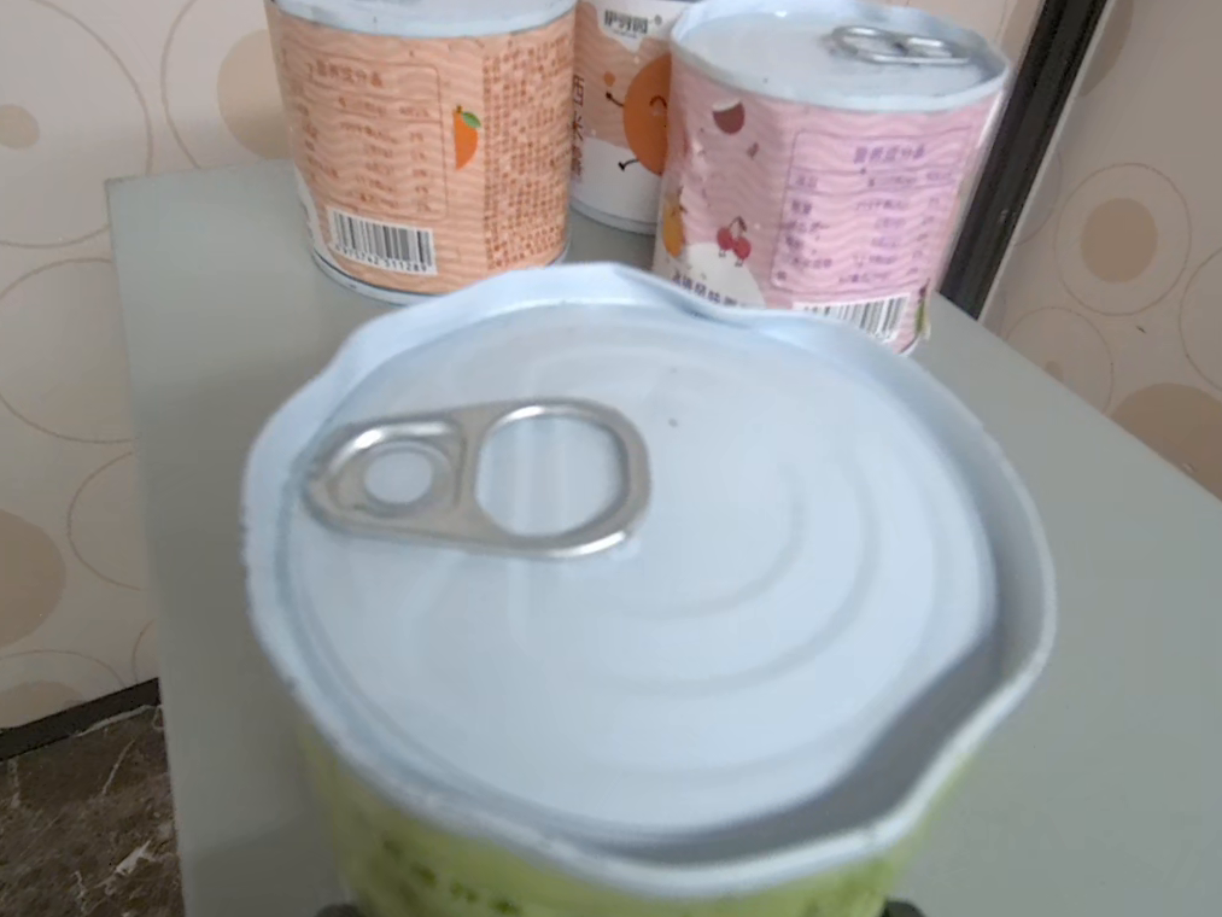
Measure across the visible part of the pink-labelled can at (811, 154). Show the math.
Actual span ~ 6.7 cm
Endpoints: (670, 116), (966, 196)
Apparent span = sqrt((966 - 670)**2 + (196 - 116)**2) = 307 px
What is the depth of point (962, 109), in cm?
16.3
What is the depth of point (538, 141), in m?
0.199
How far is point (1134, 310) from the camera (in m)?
0.617
